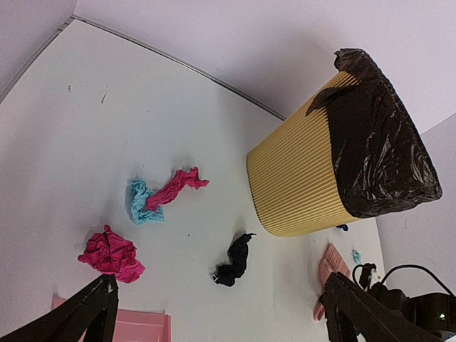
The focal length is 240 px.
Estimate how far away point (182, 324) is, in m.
0.28
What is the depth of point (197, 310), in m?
0.30
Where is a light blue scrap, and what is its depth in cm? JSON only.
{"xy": [141, 216], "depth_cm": 30.9}
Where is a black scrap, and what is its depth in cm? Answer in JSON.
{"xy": [225, 276], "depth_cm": 33.5}
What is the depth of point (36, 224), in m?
0.23
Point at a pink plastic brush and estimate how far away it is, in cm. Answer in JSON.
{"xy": [331, 263], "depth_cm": 50.8}
